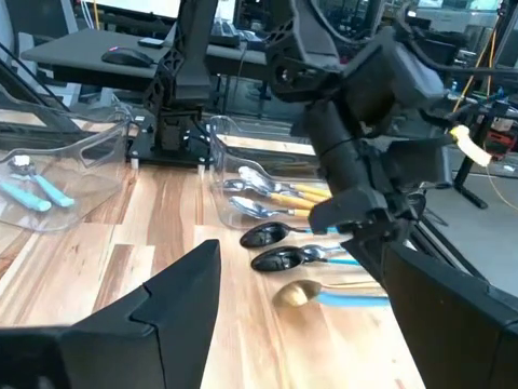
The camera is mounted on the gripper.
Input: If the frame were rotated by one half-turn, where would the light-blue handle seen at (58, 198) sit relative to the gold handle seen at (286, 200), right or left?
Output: right
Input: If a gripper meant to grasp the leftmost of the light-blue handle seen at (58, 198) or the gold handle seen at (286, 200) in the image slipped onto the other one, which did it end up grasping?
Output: the gold handle
